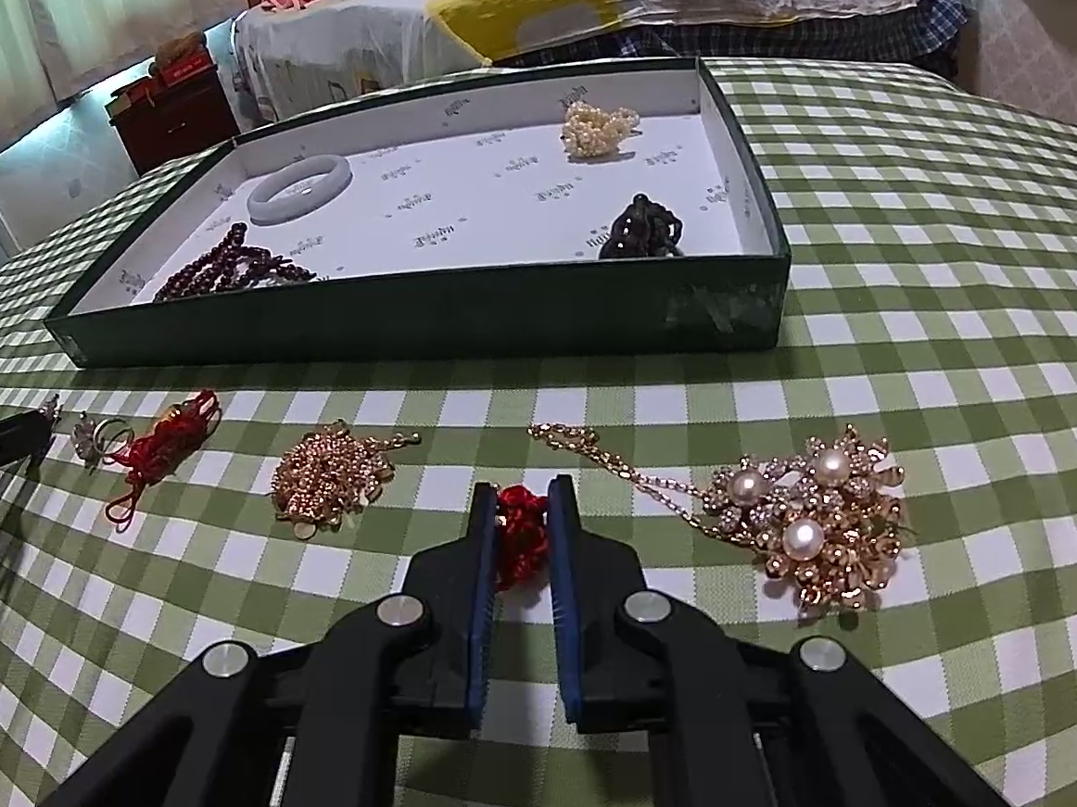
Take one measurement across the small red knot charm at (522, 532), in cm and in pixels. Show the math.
Physical span ≈ 2.4 cm
Opposite edges: (522, 485), (522, 586)
Span in pixels = 586 - 485 = 101 px
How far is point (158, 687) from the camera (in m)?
0.114
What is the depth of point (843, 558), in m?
0.104
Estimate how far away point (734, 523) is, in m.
0.124
